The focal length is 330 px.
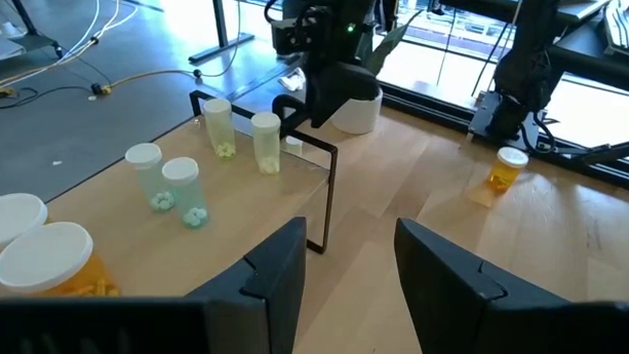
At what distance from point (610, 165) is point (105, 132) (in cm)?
240.2

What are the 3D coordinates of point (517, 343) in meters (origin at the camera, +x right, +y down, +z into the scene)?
(0.030, 0.025, 0.048)

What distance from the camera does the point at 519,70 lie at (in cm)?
57.1

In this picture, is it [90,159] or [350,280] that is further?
[90,159]

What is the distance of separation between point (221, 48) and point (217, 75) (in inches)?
18.37

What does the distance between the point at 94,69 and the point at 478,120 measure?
306.2cm

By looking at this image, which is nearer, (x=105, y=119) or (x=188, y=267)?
(x=188, y=267)

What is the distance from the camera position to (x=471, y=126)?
2.221 feet

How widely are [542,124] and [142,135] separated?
6.928ft

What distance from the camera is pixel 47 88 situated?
2.469m

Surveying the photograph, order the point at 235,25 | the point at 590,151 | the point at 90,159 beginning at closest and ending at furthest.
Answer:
the point at 590,151, the point at 90,159, the point at 235,25

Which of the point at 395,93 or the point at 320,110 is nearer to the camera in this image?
the point at 320,110

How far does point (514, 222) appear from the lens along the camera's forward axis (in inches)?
20.38

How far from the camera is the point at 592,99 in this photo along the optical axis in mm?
868

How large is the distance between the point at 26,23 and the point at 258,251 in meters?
4.020

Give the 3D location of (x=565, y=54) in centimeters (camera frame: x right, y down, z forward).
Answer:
(71.8, -34.9, 92.6)

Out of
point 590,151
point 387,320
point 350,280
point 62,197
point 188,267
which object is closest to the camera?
point 188,267

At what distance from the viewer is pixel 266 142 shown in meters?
0.327

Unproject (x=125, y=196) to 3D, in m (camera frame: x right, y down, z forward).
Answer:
(-0.182, 0.019, 0.322)

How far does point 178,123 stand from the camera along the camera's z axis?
220.0 cm

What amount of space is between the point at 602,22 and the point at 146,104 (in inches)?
98.82

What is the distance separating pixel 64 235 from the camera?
8.16 inches

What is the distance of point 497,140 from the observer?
65.5 cm
